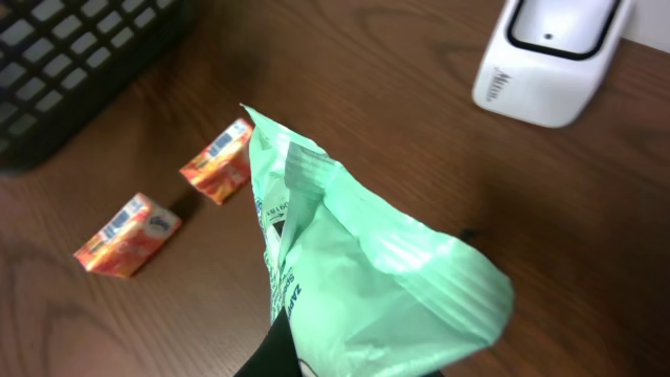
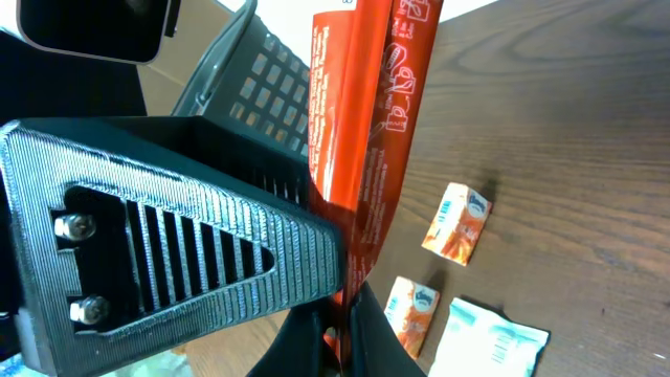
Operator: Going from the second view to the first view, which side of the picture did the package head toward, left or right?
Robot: left
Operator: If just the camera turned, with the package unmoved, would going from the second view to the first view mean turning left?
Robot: no
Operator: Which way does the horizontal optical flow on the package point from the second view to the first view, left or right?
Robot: left
